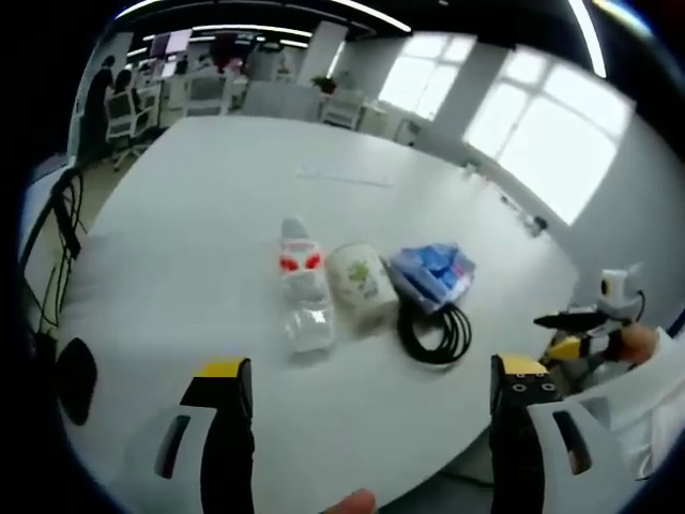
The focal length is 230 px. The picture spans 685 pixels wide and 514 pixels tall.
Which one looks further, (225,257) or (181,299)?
(225,257)

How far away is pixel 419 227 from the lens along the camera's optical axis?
0.504 meters

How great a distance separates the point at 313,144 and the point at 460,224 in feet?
1.781

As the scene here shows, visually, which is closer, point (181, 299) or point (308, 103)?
point (181, 299)

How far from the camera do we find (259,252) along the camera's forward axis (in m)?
0.290

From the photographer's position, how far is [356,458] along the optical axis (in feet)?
0.512

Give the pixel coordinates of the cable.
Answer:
(436, 332)

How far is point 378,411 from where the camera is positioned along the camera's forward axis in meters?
0.200

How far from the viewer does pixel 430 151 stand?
2.879 meters

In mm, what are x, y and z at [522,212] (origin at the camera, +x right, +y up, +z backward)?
(1142, 365, -1317)

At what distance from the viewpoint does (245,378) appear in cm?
8.8

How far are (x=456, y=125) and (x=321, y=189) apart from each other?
115.90 inches

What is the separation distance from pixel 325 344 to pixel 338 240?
0.185 metres

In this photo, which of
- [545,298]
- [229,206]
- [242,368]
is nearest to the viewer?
[242,368]

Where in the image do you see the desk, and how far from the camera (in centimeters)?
(214,193), 33.7 centimeters

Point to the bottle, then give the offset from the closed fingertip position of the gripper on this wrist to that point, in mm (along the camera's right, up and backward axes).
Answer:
(304, 289), offset (-59, 23, -105)

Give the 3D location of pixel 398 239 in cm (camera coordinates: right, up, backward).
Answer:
(6.8, 4.7, -43.8)

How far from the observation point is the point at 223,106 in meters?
1.529

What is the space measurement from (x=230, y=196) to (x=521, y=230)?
1.233 meters

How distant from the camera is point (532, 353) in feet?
1.133
